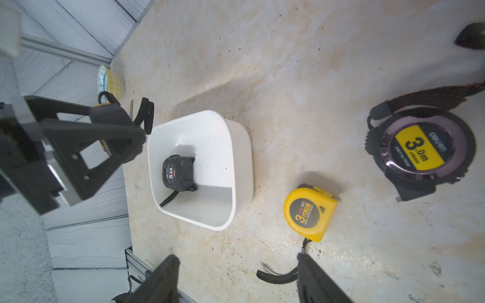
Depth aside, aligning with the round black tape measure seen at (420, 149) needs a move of 142 mm to the right and 36 mm up.
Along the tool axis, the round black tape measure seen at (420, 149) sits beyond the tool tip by 62 mm.
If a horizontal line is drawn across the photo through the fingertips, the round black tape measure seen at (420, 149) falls above it.
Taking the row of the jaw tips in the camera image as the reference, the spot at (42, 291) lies below it.
